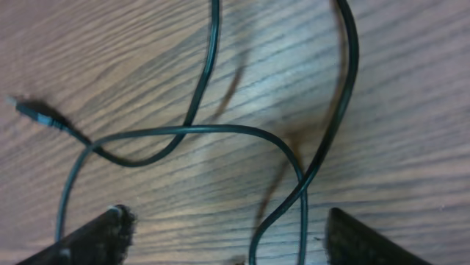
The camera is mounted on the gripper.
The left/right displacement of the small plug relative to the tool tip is 6.8 inches to the left.
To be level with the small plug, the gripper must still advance 4.7 inches.
